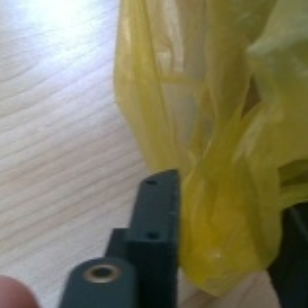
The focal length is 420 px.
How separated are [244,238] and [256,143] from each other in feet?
0.071

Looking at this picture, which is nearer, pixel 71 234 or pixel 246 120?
pixel 246 120

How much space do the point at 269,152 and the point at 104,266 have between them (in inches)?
1.40

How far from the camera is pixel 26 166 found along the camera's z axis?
0.500 ft

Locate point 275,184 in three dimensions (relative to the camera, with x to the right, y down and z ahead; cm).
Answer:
(2.3, 0.6, 7.8)

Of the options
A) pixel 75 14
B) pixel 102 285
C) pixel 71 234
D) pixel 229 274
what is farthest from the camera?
pixel 75 14

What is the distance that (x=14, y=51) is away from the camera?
18.9 cm

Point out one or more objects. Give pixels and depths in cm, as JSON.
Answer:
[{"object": "yellow bag", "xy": [231, 231], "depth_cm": 8.6}]

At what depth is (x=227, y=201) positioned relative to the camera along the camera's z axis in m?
0.086

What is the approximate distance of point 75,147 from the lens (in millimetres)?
156

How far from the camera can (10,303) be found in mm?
74

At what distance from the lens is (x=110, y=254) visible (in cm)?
8.1

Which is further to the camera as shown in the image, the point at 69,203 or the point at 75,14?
the point at 75,14

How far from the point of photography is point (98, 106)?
16.8cm

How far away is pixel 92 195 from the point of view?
0.471 ft

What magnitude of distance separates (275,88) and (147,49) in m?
0.037

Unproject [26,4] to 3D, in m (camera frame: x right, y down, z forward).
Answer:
(-0.060, -0.070, 0.209)
